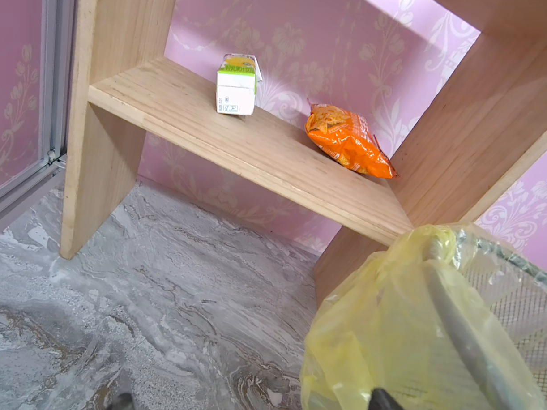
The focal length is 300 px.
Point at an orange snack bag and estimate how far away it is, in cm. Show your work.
Position in the image: (335, 127)
Opposite edges: (339, 163), (366, 123)
Apparent size = sqrt((366 - 339)**2 + (163 - 123)**2) = 48 px
True size ~ 6.6 cm
Depth = focal length * true size / apparent size = 300 * 6.6 / 48 = 41.2 cm
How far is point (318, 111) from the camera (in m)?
0.429
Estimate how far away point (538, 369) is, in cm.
25.6
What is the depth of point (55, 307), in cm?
33.6
